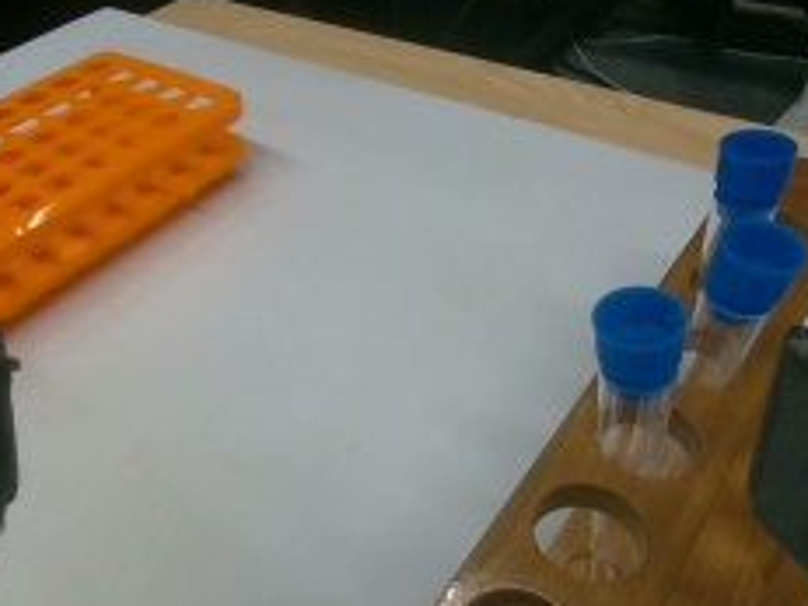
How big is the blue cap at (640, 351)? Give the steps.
Physical size ≈ 2.0 cm
Edge pixels: (640, 288), (640, 394)
Size in pixels = 394 − 288 = 106 px
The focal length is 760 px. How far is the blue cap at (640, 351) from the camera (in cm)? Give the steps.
Depth = focal length × physical size / size in pixels = 760 × 2.0 / 106 = 14.3 cm
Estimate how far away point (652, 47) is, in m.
1.833
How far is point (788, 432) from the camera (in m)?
0.080
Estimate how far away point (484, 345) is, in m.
0.312
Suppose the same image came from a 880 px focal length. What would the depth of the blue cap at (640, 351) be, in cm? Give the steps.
Depth = focal length × physical size / size in pixels = 880 × 2.0 / 106 = 16.6 cm
